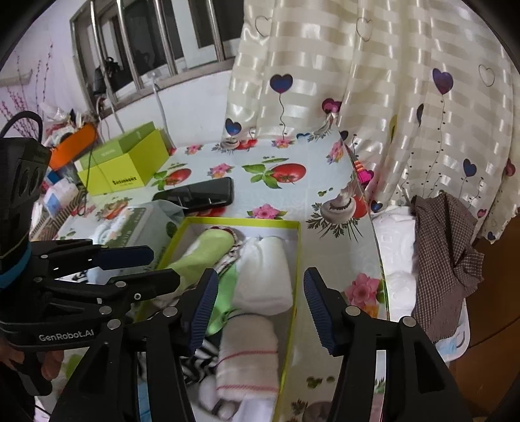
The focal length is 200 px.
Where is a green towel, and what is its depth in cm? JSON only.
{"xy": [228, 279], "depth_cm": 17.6}
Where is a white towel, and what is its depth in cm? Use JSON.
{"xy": [264, 289], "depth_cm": 15.5}
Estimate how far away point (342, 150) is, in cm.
30.4
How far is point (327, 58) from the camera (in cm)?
25.8
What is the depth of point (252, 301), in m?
0.149
